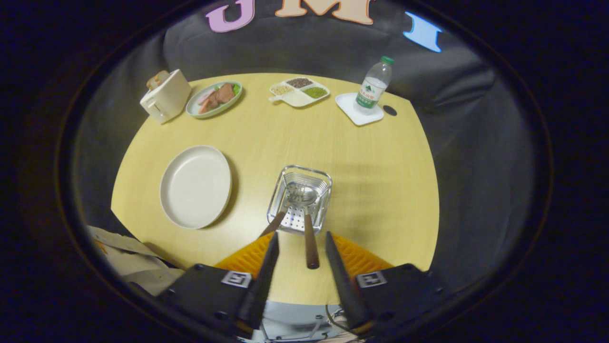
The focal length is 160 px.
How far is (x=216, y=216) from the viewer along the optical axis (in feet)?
0.857

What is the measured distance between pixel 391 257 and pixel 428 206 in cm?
18.6

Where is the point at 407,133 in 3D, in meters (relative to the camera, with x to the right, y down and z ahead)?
(0.317, -0.160, 0.403)

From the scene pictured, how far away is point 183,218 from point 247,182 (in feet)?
0.635

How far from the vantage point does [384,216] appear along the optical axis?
30.8cm

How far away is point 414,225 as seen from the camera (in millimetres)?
300

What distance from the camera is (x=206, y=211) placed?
0.924 feet

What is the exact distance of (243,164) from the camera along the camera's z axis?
33.5cm

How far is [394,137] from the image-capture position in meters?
0.390

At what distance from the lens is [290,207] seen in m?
0.295

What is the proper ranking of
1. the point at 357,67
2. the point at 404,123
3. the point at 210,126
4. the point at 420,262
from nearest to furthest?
the point at 420,262, the point at 210,126, the point at 404,123, the point at 357,67

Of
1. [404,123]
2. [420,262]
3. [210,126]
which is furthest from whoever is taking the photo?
[404,123]

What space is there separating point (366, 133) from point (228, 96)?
0.446 m

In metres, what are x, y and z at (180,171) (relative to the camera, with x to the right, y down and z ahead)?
(-0.328, -0.018, 0.303)

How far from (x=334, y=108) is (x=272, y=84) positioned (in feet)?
0.862

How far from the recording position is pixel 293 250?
0.900 feet

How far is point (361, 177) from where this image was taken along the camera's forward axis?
0.337 metres

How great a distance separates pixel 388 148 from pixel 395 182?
10.9 centimetres

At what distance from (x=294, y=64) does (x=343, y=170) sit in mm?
581

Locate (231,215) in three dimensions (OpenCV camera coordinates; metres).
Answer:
(-0.159, 0.090, 0.293)

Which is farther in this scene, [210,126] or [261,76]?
[261,76]

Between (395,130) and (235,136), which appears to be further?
(395,130)
